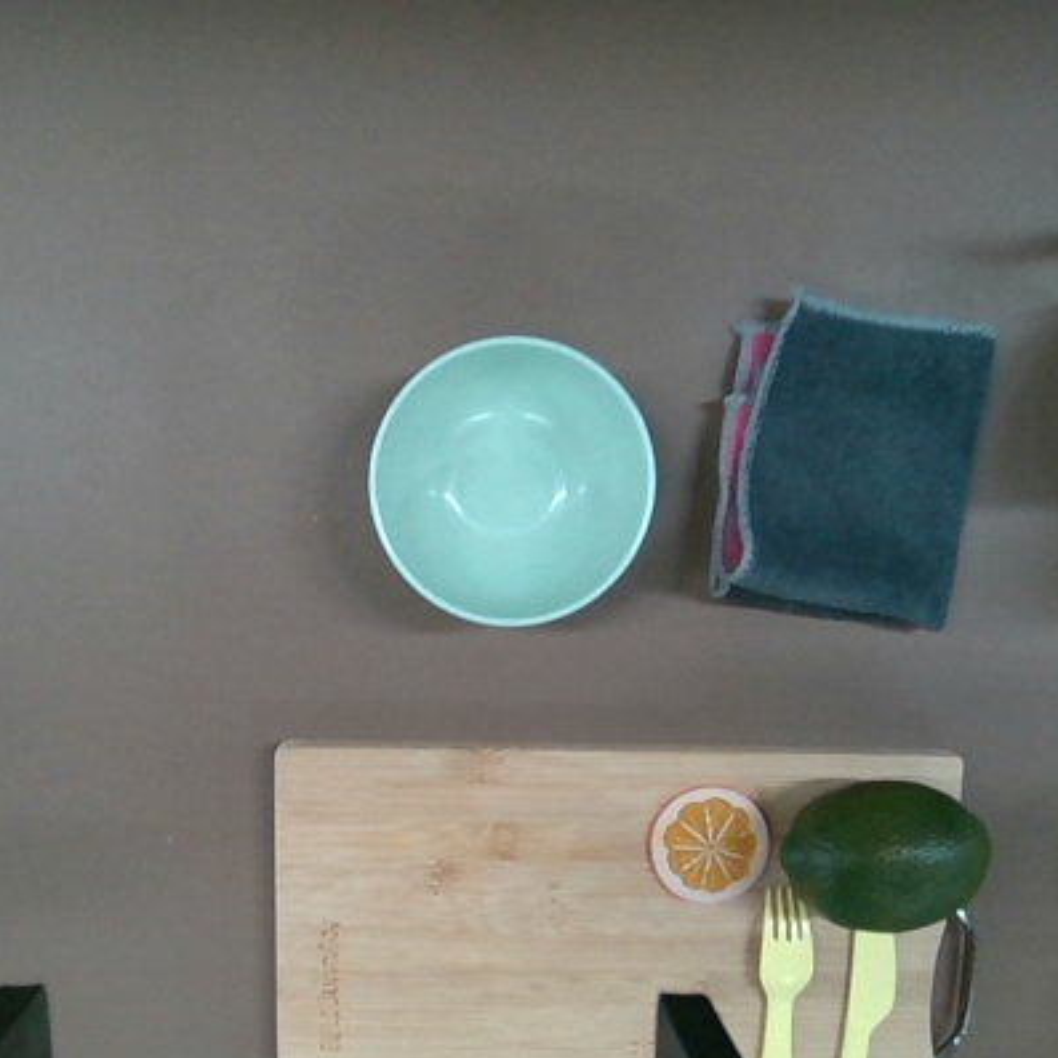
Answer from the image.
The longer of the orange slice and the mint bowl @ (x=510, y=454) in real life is the mint bowl.
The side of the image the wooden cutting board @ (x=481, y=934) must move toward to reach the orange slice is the right.
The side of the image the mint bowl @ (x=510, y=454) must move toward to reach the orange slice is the right.
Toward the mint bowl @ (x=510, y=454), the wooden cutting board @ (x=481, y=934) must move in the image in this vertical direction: up.
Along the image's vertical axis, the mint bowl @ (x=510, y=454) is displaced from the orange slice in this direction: up.
